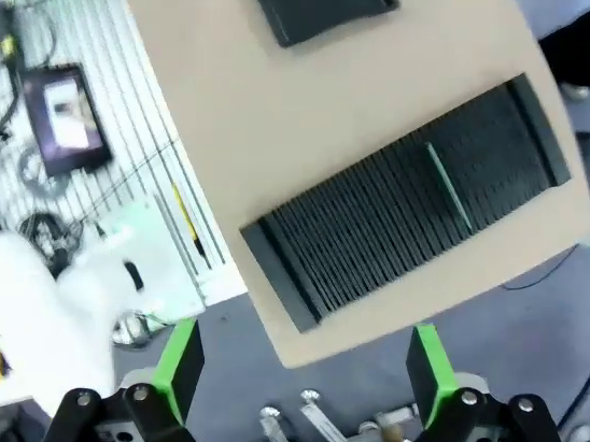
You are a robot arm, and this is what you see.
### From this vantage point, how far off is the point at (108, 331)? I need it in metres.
0.448 metres

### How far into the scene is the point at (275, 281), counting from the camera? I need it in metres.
0.529 metres

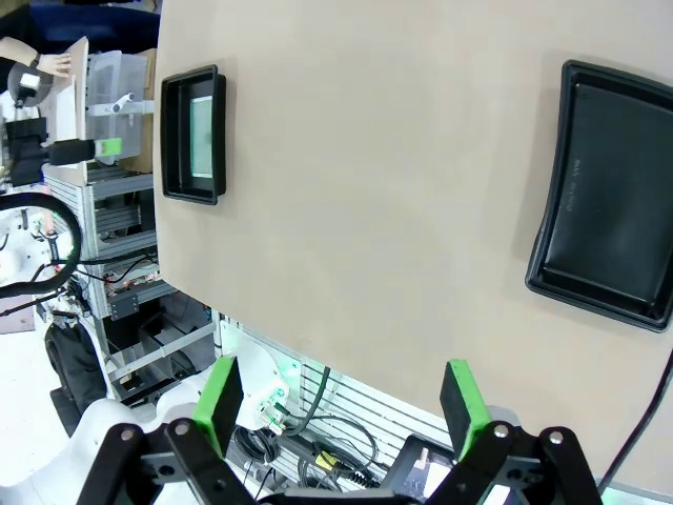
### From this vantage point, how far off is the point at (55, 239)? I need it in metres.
1.246 metres

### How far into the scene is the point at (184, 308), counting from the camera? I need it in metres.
2.387 metres

